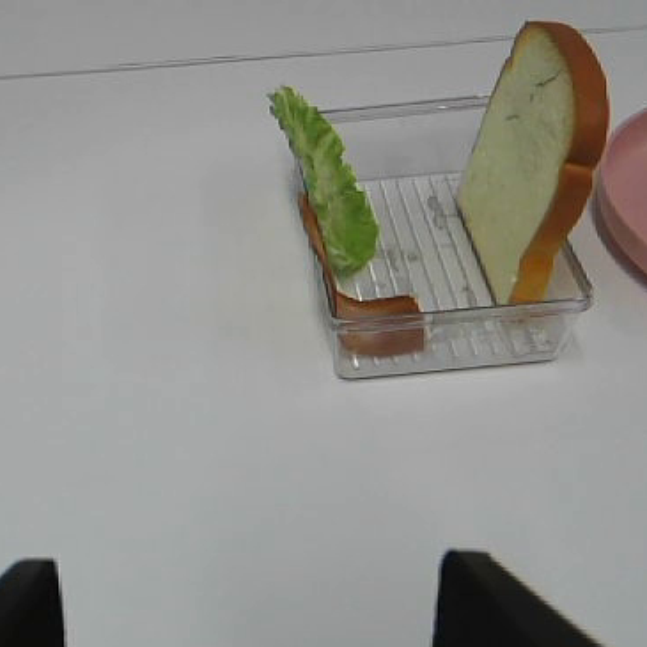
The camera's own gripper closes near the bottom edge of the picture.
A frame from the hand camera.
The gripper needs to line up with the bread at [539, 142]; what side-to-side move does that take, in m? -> Right by 0.155 metres.
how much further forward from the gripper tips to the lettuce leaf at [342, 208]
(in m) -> 0.398 metres.
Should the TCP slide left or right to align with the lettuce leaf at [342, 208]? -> Right.
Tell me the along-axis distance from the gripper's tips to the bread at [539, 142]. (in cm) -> 35.6 centimetres.
